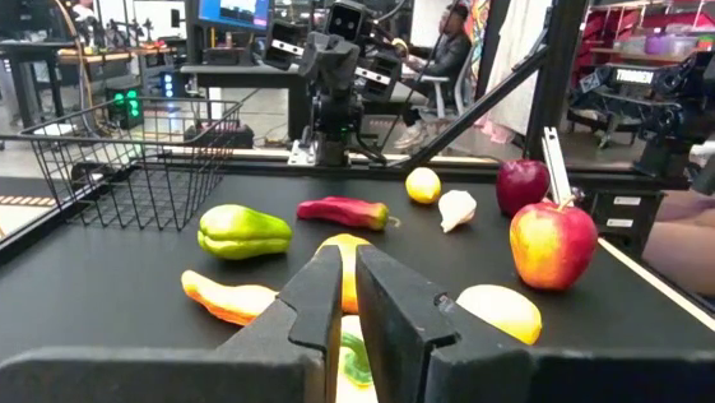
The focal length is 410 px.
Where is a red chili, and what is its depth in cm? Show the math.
Position in the image: (356, 213)
Opposite edges: (300, 205), (387, 217)
Span in the image = sqrt((387 - 300)^2 + (217 - 205)^2) = 88 px
Physical span: about 12.0 cm
Depth = focal length * physical span / span in the image = 410 * 12.0 / 88 = 55.9 cm
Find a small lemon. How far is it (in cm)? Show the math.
Position in the image: (422, 181)
Opposite edges: (423, 167), (423, 203)
Span in the image = 203 - 167 = 36 px
Physical span: about 5.8 cm
Depth = focal length * physical span / span in the image = 410 * 5.8 / 36 = 66.1 cm
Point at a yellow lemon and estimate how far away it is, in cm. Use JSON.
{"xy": [492, 302], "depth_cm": 32.3}
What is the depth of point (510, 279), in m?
0.440
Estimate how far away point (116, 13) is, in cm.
482.7
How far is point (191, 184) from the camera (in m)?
0.690
